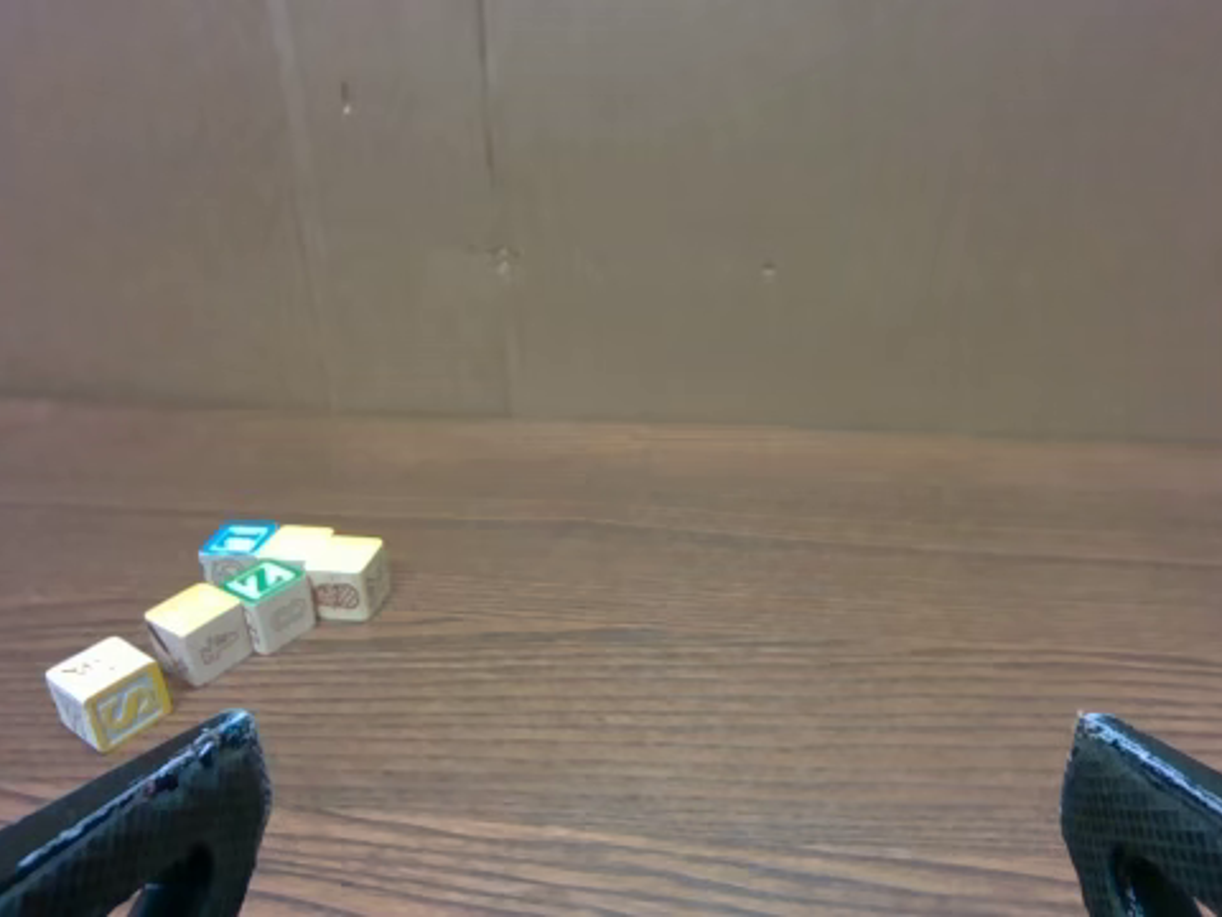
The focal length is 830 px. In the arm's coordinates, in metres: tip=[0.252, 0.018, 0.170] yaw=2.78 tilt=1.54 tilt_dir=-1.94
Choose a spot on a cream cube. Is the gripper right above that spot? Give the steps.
Cream cube: at (110, 691)
Spot straight below the gripper: below the image
Offset right in the image: about -0.221 m
Offset up in the image: about 0.181 m
Image right, in the arm's axes = (cos(yaw), sin(yaw)) = (cos(2.78), sin(2.78)) = (-0.935, 0.354)
Image up, in the arm's axes = (-sin(yaw), cos(yaw)) = (-0.354, -0.935)
Move = offset right * image right + offset up * image up = -0.221 * (-0.935, 0.354) + 0.181 * (-0.354, -0.935) = (0.143, -0.247) m
Goal = tip + move = (0.252, 0.018) + (0.143, -0.247) = (0.395, -0.229) m
Length of the move = sqrt(0.143^2 + (-0.247)^2) = 0.285 m
Lined up (within 0.02 m)? 0.285 >= 0.02, so no
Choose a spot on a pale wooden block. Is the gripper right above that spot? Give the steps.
Pale wooden block: at (347, 569)
Spot straight below the gripper: below the image
Offset right in the image: about -0.154 m
Offset up in the image: about 0.266 m
Image right, in the arm's axes = (cos(yaw), sin(yaw)) = (cos(2.78), sin(2.78)) = (-0.935, 0.354)
Image up, in the arm's axes = (-sin(yaw), cos(yaw)) = (-0.354, -0.935)
Move = offset right * image right + offset up * image up = -0.154 * (-0.935, 0.354) + 0.266 * (-0.354, -0.935) = (0.050, -0.303) m
Goal = tip + move = (0.252, 0.018) + (0.050, -0.303) = (0.302, -0.285) m
Length of the move = sqrt(0.050^2 + (-0.303)^2) = 0.307 m
Lined up (within 0.02 m)? 0.307 >= 0.02, so no
